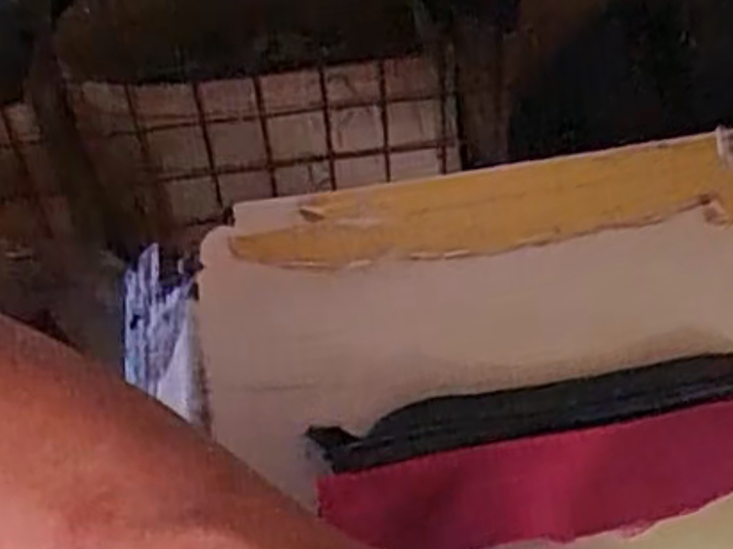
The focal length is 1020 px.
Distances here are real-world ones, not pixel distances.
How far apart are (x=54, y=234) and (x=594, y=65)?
0.555 metres

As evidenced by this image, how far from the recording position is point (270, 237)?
42.4cm

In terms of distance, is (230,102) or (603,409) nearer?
(603,409)

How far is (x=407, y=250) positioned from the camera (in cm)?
41.3

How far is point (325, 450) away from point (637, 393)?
0.109 m

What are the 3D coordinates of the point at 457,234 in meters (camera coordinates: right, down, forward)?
(0.037, -0.016, 0.416)

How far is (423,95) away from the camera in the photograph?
995 millimetres

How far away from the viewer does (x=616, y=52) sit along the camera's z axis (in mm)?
1047

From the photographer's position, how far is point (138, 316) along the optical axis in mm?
422

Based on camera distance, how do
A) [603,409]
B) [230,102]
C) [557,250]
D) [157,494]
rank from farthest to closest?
[230,102] → [557,250] → [603,409] → [157,494]

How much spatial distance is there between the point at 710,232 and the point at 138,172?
2.300 feet

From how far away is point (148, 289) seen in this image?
1.406 feet

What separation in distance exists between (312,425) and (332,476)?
0.027 meters

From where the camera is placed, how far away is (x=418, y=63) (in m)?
0.978

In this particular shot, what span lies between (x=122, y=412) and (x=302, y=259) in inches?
5.24

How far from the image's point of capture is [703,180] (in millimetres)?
429

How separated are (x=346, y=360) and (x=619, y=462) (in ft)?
0.345

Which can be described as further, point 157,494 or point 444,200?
point 444,200

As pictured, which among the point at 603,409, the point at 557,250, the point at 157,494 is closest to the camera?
the point at 157,494

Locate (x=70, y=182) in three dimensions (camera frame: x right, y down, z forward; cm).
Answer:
(-28.6, -8.7, 102.6)

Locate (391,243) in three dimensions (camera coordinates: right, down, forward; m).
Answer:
(0.011, -0.012, 0.417)

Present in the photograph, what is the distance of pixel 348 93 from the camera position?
3.224 feet
